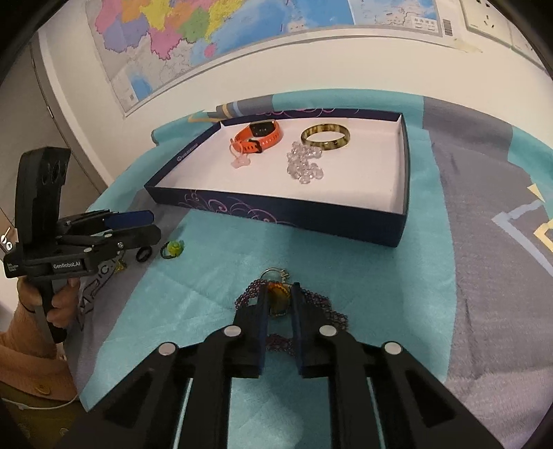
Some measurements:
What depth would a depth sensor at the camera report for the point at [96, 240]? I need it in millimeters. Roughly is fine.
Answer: 120
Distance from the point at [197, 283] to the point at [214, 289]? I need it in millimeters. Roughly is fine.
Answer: 18
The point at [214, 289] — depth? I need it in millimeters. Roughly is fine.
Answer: 148
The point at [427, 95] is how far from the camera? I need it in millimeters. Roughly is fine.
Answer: 203
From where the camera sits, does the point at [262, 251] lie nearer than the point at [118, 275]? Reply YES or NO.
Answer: YES
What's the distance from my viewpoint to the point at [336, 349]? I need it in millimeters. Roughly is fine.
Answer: 65
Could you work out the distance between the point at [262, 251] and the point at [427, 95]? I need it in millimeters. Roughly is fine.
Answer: 329
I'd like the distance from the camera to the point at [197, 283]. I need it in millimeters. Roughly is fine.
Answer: 156
